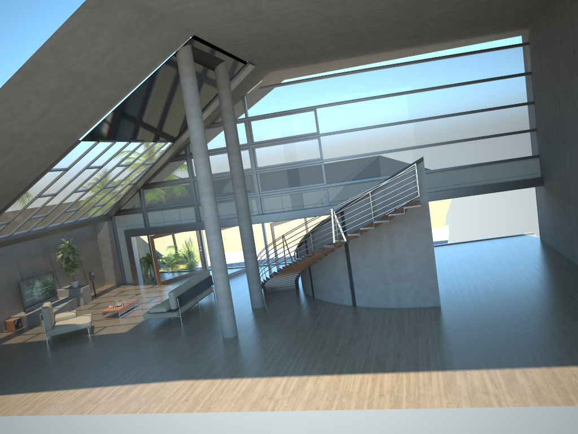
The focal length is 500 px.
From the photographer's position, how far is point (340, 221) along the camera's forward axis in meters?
13.0

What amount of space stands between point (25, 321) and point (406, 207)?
1276 centimetres

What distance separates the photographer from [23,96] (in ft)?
30.2

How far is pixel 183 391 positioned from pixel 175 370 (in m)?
1.15

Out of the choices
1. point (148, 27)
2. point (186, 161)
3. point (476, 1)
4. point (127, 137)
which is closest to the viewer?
point (148, 27)

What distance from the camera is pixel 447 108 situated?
666 inches

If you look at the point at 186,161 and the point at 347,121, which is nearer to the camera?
the point at 347,121

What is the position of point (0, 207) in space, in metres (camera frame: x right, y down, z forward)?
(-7.44, -0.24, 12.93)

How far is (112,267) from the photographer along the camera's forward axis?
2100 centimetres

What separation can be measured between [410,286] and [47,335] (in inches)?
386

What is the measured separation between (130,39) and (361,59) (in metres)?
9.62

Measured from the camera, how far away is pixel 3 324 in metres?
15.9

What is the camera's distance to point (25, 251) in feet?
56.4

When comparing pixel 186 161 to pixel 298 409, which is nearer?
pixel 298 409

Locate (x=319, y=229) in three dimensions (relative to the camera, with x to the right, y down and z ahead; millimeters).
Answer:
(823, 346, 13635)

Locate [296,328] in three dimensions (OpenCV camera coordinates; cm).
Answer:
(17, 269, 1208)

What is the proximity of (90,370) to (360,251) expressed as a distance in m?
6.97

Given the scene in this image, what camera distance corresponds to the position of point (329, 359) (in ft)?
32.6

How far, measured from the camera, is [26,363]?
1246 centimetres

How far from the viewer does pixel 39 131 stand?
10726 millimetres

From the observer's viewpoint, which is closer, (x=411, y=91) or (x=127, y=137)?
(x=127, y=137)

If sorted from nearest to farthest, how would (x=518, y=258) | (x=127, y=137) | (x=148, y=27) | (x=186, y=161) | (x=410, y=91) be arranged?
(x=148, y=27) < (x=127, y=137) < (x=518, y=258) < (x=410, y=91) < (x=186, y=161)

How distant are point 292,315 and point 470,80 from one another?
9986 mm
